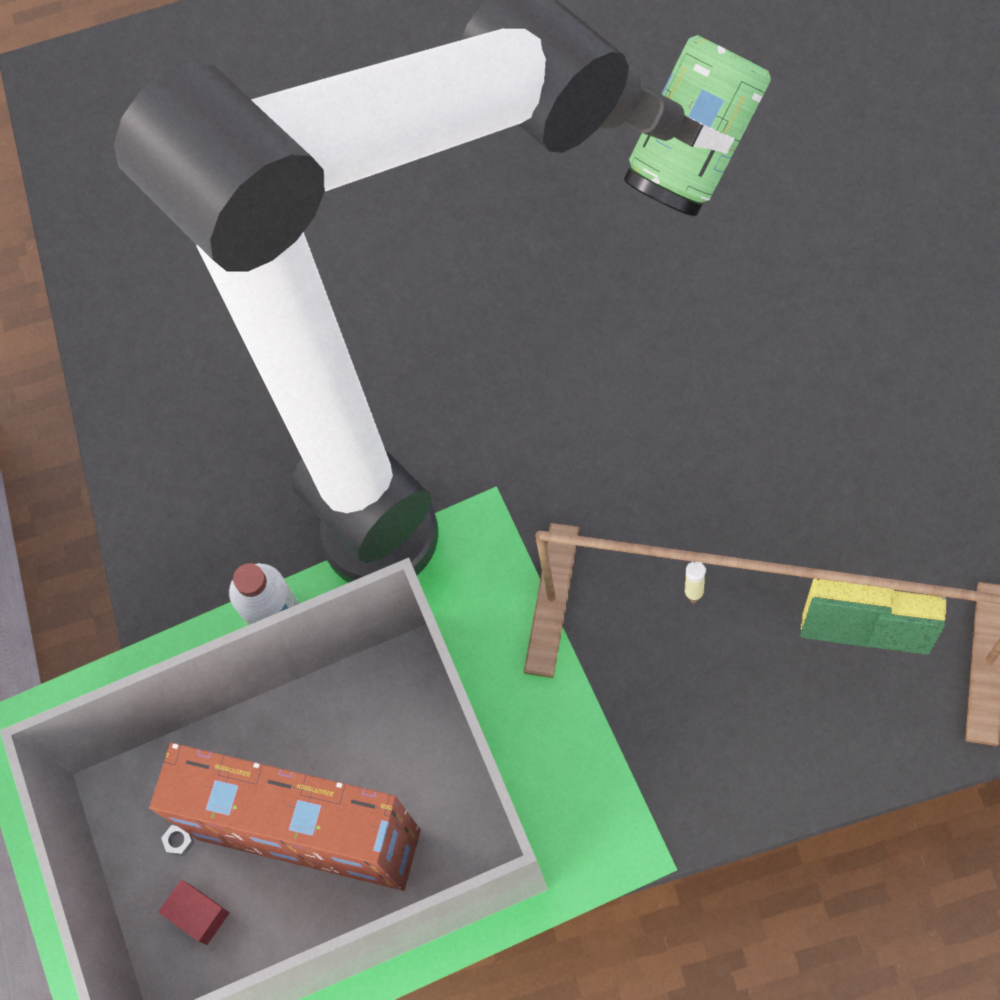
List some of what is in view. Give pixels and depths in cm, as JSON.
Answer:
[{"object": "jar", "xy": [710, 101], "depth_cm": 146.4}, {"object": "marker", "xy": [695, 581], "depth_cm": 144.0}]

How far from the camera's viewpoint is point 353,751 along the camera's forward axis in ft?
5.19

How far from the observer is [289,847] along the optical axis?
1424 millimetres

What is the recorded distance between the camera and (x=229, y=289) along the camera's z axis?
112.5 centimetres

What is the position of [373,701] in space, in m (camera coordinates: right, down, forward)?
(-0.126, 0.201, 1.598)

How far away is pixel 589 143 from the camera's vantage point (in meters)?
1.82

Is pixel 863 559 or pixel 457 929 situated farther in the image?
pixel 863 559

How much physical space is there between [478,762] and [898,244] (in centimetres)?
72.3

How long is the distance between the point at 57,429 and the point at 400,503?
137.8 cm

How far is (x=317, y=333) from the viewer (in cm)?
120.7

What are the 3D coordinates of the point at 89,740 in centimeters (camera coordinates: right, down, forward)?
(-39.3, 23.0, 153.3)

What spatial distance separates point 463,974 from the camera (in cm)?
232.3

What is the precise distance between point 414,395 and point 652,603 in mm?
346

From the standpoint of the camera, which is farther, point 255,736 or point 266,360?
point 255,736

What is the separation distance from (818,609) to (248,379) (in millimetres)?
683

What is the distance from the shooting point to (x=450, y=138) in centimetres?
116.4

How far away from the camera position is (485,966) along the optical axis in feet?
7.62

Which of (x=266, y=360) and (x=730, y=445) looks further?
(x=730, y=445)
